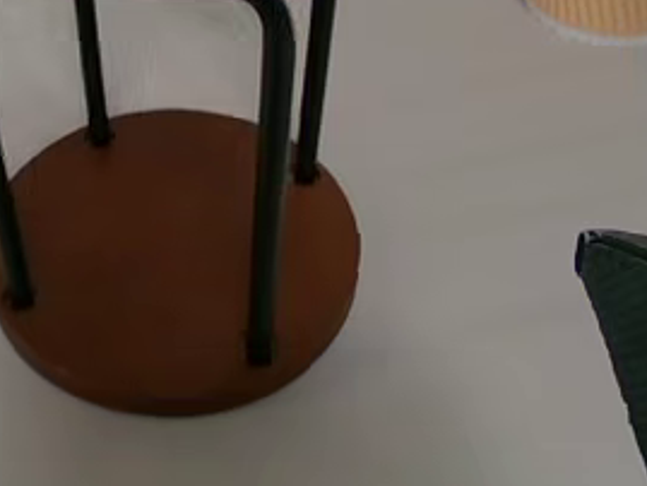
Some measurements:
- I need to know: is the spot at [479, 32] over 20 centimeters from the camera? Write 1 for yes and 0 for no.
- 1
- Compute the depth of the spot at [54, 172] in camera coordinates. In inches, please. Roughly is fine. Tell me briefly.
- The spot at [54, 172] lies at roughly 10 inches from the camera.
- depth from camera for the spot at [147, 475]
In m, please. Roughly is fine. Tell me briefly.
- The spot at [147, 475] sits 0.22 meters from the camera.
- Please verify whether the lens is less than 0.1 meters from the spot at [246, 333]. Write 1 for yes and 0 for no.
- 0
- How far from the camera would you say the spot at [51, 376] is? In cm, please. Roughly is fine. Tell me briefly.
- The spot at [51, 376] lies at roughly 23 centimeters from the camera.
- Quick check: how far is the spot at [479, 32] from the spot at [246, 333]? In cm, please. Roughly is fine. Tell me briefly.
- Measured in 3D, the distance from the spot at [479, 32] to the spot at [246, 333] is 18 centimeters.
